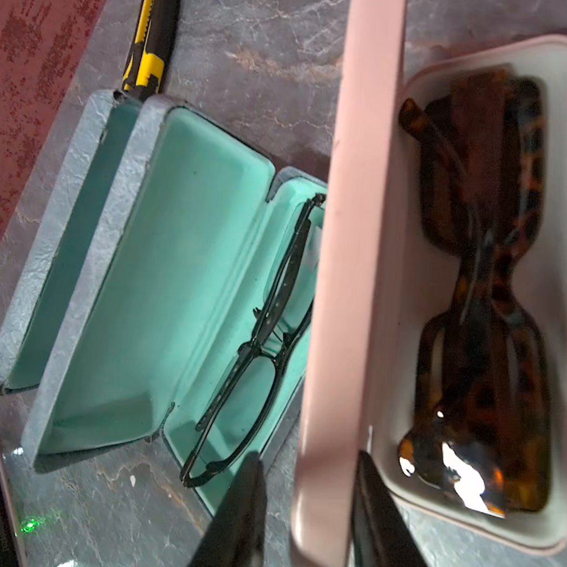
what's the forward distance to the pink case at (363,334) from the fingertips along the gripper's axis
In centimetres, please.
1.1 centimetres

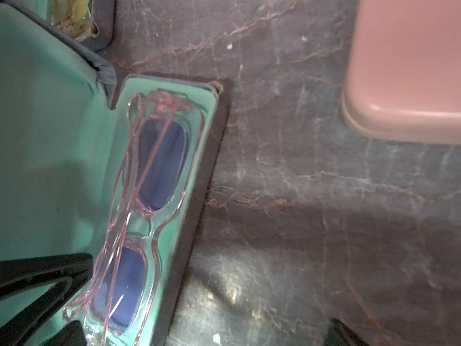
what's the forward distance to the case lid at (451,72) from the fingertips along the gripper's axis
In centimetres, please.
1.6 centimetres

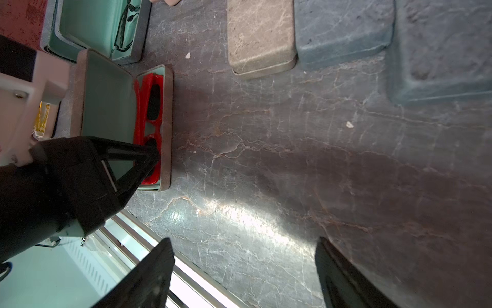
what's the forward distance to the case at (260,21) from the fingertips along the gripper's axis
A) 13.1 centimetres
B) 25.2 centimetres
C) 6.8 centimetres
A) 13.1 centimetres

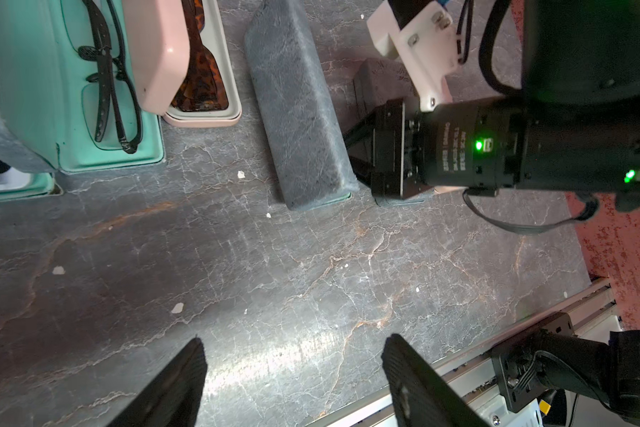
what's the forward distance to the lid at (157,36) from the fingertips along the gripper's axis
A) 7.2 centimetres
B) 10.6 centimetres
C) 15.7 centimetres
B) 10.6 centimetres

